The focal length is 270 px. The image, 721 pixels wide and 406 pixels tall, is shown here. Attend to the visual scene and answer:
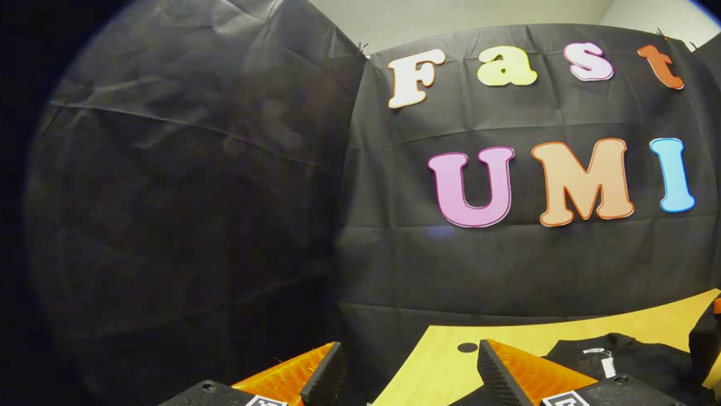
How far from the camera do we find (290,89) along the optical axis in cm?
67.4

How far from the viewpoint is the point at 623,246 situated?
1.558 feet

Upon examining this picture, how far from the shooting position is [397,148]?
3.278 ft

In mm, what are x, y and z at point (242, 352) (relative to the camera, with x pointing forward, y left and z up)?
(451, 287, -364)

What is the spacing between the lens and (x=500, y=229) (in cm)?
73.8

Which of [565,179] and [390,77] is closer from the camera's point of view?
[565,179]

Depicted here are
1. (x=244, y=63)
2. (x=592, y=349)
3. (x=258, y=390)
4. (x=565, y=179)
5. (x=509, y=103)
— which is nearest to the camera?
(x=258, y=390)

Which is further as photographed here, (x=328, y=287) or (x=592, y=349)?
(x=328, y=287)

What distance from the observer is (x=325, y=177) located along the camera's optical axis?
2.965 feet

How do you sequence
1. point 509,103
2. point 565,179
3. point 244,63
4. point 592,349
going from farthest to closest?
point 509,103, point 565,179, point 244,63, point 592,349

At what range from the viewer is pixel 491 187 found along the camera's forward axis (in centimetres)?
77.0

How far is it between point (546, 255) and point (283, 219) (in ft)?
2.566

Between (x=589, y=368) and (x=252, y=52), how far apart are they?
1.084 m

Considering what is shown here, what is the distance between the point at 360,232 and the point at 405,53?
3.174ft

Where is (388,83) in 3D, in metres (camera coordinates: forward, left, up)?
(1.069, -0.100, 0.616)

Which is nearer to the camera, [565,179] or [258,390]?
[258,390]

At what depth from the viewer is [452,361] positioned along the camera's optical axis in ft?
1.484

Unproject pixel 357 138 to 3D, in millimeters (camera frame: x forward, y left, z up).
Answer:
(1088, 19, 311)

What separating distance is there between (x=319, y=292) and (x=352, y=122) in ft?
2.632

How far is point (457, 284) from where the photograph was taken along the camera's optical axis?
79.8 cm

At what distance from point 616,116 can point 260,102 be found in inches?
42.38

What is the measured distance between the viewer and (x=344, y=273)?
0.993m

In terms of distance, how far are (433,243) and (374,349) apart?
575 mm
